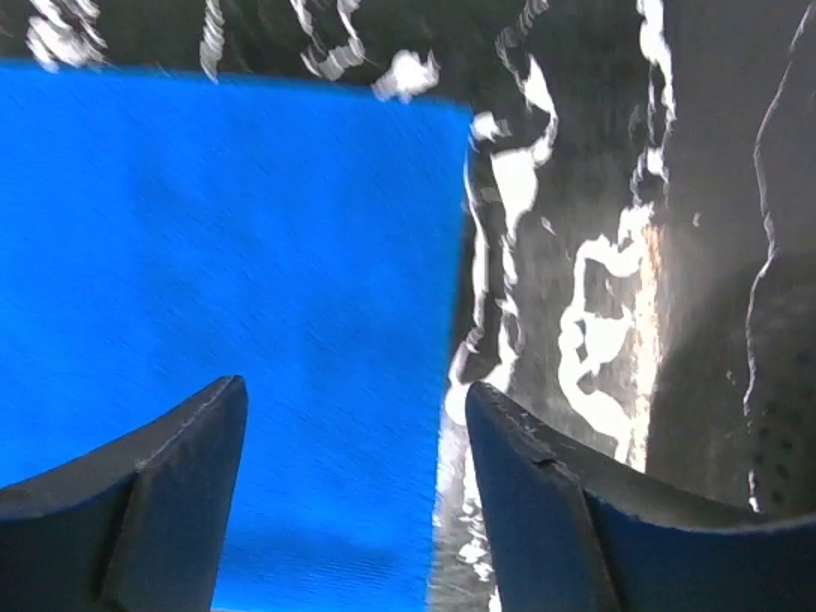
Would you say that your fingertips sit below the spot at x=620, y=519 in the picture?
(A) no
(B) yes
A
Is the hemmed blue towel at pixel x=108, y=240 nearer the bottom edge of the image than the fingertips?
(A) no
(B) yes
A
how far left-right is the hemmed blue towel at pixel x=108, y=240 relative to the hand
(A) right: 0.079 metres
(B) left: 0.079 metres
B
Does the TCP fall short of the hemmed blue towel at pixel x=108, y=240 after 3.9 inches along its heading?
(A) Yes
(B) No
B
